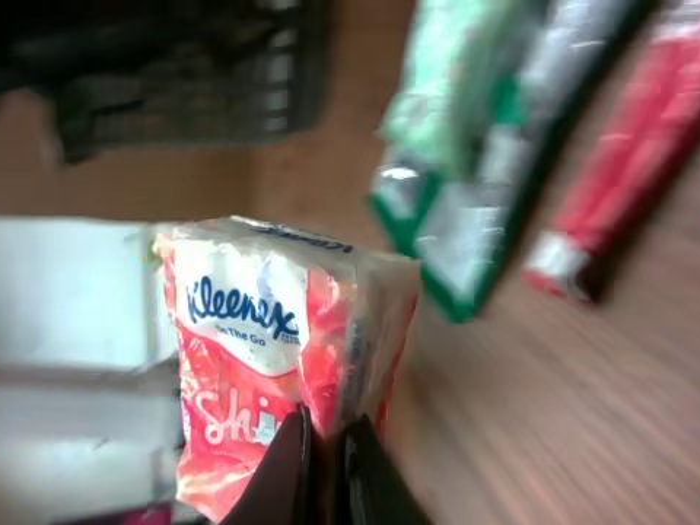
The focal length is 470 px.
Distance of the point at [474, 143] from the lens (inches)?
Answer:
About 10.3 in.
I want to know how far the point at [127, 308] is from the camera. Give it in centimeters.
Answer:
About 254.4 cm.
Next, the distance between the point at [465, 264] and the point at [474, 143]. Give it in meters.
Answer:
About 0.070 m.
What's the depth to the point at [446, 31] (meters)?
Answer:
About 0.240 m.
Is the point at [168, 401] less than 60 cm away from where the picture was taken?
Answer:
Yes.
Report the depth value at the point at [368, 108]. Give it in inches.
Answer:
About 16.7 in.
